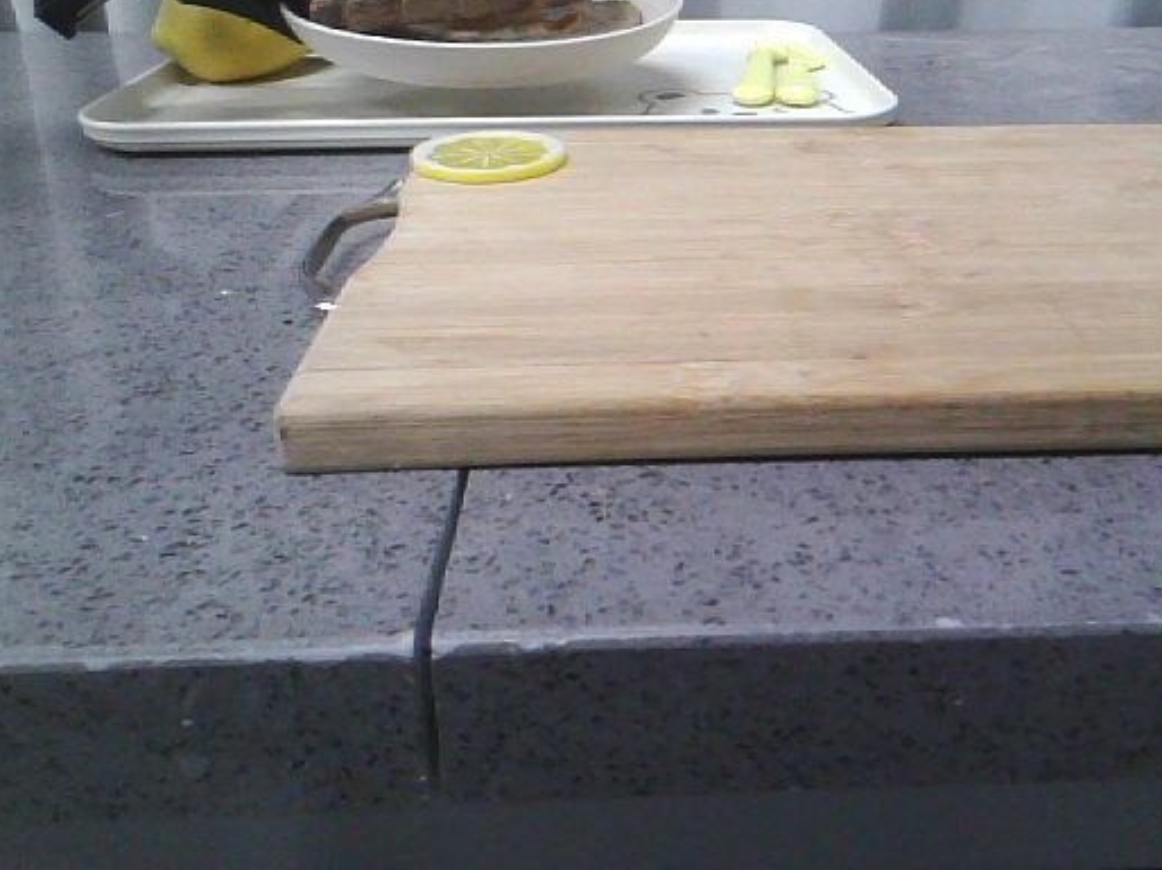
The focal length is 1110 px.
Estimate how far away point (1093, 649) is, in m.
0.212
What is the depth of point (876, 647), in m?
0.209
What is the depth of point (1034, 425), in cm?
25.9
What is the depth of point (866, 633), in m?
0.209
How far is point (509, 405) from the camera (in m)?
0.251
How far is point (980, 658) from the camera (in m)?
0.212
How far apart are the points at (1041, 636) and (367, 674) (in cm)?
12.6
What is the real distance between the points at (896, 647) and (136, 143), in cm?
41.5
